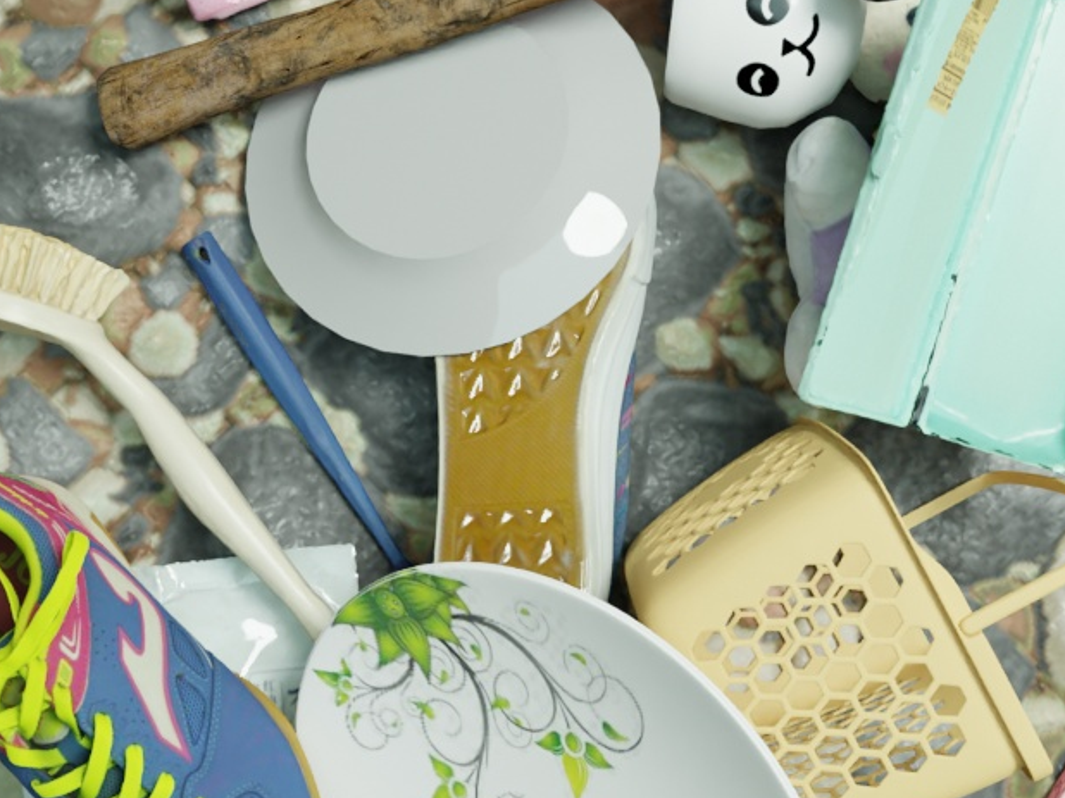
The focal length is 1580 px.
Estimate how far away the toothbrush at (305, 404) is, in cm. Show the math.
Opposite edges: (193, 237), (399, 569)
True span across the line of sight ≈ 16.3 cm
Span in the image = √((399 − 193)² + (569 − 237)²) = 391 px
Depth = focal length × true span / span in the image = 1580 × 16.3 / 391 = 65.9 cm
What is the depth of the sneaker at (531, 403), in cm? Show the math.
Opposite edges: (649, 208), (602, 597)
True span across the line of sight ≈ 16.0 cm
Span in the image = √((649 − 602)² + (597 − 208)²) = 392 px
Depth = focal length × true span / span in the image = 1580 × 16.0 / 392 = 64.5 cm
